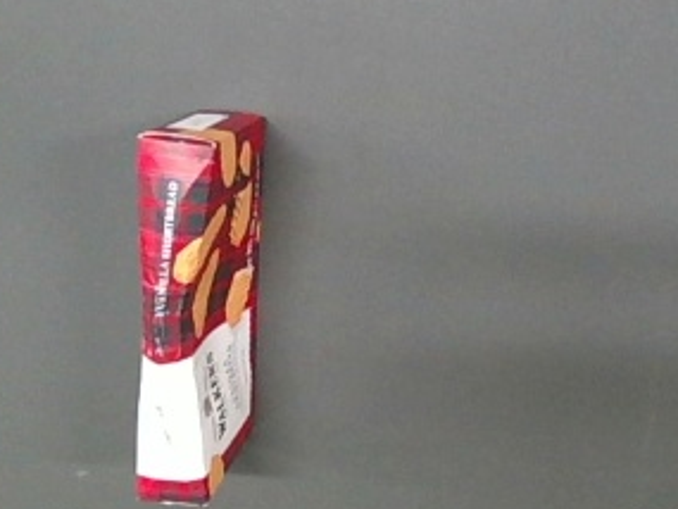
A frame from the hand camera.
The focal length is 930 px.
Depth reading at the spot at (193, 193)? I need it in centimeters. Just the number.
44.6
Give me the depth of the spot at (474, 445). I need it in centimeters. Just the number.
57.8
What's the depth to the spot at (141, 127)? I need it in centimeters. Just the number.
56.2
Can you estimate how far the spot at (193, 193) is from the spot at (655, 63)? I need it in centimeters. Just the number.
26.2
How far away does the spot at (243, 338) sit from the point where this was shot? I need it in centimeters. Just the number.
54.5
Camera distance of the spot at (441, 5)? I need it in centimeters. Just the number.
50.3
